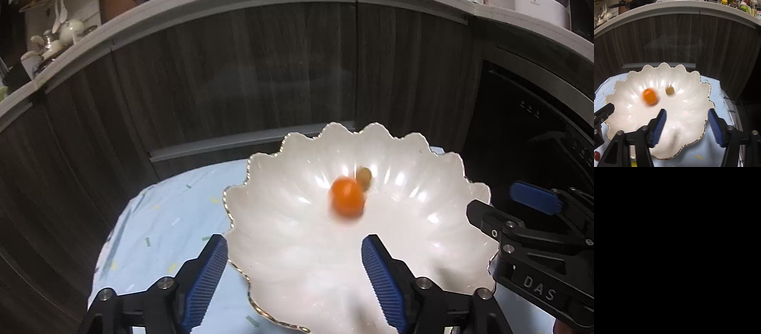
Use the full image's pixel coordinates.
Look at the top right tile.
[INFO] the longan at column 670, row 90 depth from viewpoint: 27.6 centimetres
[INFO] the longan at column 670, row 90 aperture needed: 2.9 centimetres
